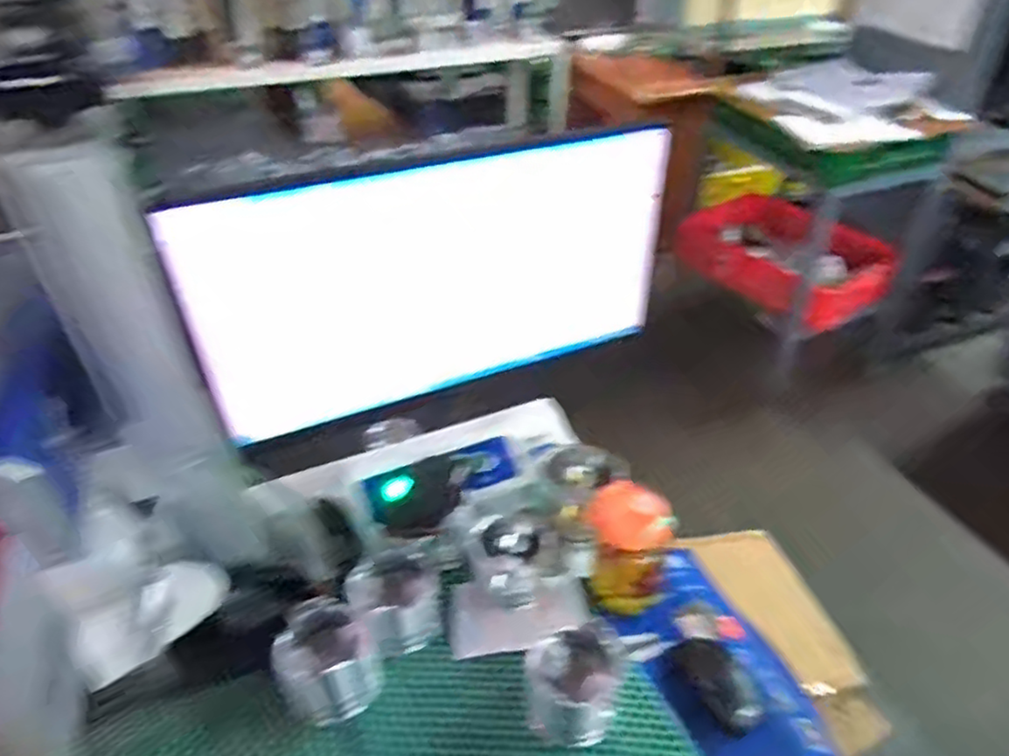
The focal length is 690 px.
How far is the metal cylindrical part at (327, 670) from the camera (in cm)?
72.0
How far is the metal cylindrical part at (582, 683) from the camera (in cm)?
69.9
